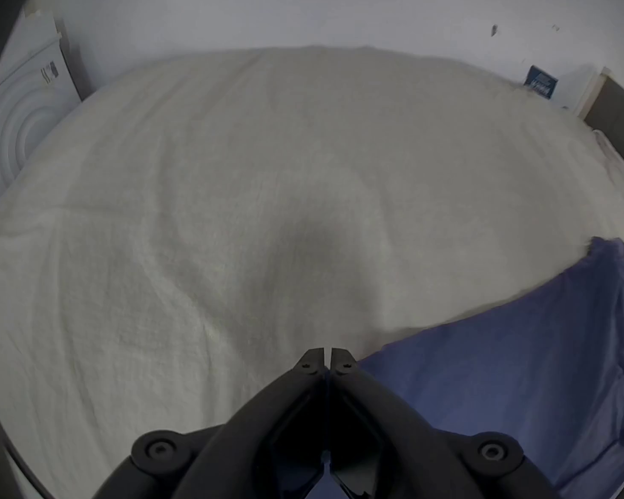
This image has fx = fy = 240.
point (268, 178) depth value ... 22.7 centimetres
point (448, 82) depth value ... 40.4 centimetres
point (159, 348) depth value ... 15.0 centimetres
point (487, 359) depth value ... 13.7 centimetres
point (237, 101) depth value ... 31.8 centimetres
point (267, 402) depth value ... 6.8 centimetres
